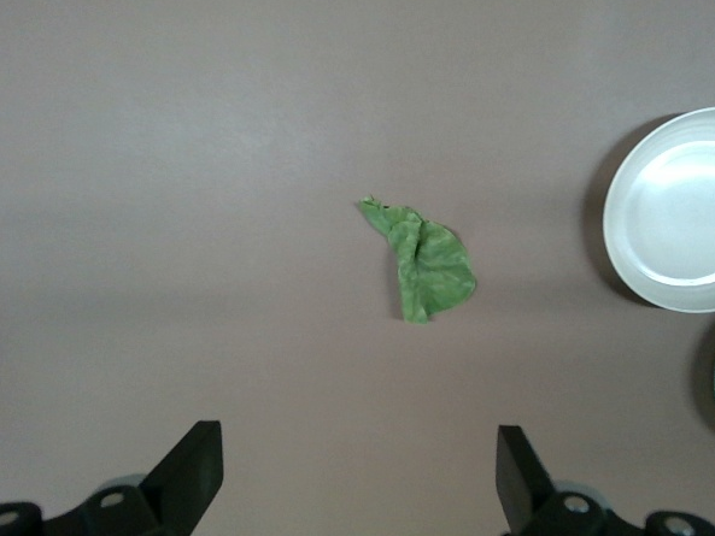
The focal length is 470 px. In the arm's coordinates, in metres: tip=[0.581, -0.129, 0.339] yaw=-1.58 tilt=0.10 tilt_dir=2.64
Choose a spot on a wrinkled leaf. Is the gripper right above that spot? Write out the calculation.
Wrinkled leaf: pixel (435, 275)
Where the gripper would land: (395, 272)
Gap right in the picture ≈ 0.042 m
Gap up in the picture ≈ -0.002 m
Picture right, in the arm's axes = (cos(yaw), sin(yaw)) = (cos(-1.58), sin(-1.58)) = (-0.009, -1.000)
Picture up, in the arm's axes = (-sin(yaw), cos(yaw)) = (1.000, -0.009)
Move = gap right · picture right + gap up · picture up = 0.042 · (-0.009, -1.000) + (-0.002) · (1.000, -0.009) = (-0.002, -0.042) m
New position = tip + move = (0.581, -0.129) + (-0.002, -0.042) = (0.579, -0.171) m
Length of the move = √((-0.002)² + (-0.042)²) = 0.042 m
Lined up (within 0.02 m)? 0.042 ≥ 0.02, so no
